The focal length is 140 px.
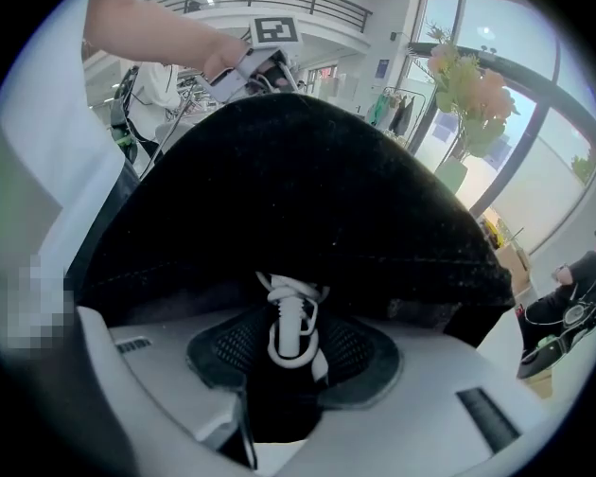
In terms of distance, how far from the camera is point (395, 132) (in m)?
1.862

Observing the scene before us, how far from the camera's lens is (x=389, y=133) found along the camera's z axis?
221.3 cm

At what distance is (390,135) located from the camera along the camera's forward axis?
2240 millimetres

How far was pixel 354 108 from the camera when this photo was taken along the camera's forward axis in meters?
2.592

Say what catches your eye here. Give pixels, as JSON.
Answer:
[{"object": "toggle", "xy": [286, 303]}]
